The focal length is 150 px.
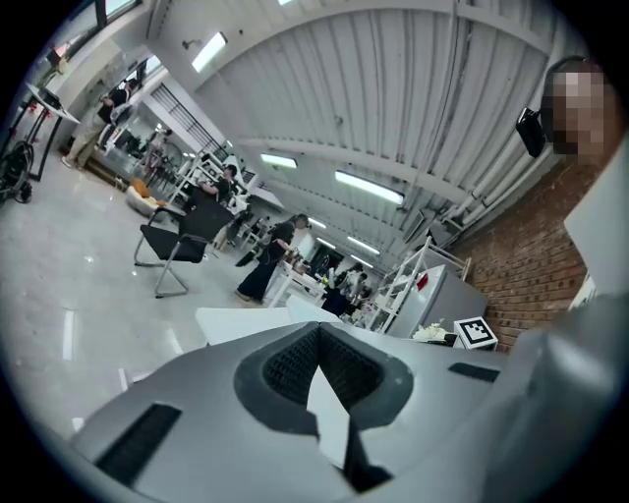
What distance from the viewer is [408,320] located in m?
1.078

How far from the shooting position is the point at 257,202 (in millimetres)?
5159

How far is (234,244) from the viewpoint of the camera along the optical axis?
15.708 feet

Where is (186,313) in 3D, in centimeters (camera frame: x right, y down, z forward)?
(-115.5, 57.5, 100.1)

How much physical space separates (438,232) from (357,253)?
9.878 ft

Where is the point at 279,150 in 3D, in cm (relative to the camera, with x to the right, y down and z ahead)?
(-92.2, -241.0, 321.3)

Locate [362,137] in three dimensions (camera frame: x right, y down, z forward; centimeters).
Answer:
(66.2, -165.4, 184.7)

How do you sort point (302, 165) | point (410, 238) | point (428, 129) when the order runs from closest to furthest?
point (428, 129) → point (410, 238) → point (302, 165)

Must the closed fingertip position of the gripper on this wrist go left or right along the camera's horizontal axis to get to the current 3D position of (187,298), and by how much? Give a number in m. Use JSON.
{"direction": "left", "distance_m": 1.312}

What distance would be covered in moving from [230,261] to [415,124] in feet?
13.266

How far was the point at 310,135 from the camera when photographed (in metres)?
2.345

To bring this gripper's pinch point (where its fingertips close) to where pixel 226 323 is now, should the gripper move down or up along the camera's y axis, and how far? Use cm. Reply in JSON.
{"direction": "down", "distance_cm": 13.7}

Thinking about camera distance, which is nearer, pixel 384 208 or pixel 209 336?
pixel 209 336

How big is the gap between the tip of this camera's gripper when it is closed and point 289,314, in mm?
590

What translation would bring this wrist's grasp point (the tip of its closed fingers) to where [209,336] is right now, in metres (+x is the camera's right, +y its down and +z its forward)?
(-0.237, 0.134, 0.140)

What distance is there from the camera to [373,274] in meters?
4.880

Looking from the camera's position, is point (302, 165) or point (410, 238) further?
point (302, 165)

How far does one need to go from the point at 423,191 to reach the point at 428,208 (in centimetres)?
44.8

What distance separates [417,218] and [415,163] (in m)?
1.011

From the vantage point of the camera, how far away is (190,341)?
0.794 metres

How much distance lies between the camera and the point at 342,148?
2.241 metres

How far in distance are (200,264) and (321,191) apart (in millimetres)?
3445

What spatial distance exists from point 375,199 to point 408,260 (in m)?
1.573

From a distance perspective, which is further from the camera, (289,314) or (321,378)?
(289,314)

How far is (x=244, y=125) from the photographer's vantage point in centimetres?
279.8

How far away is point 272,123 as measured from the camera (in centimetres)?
242.2

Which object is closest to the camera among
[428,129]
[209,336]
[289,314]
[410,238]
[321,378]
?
[209,336]
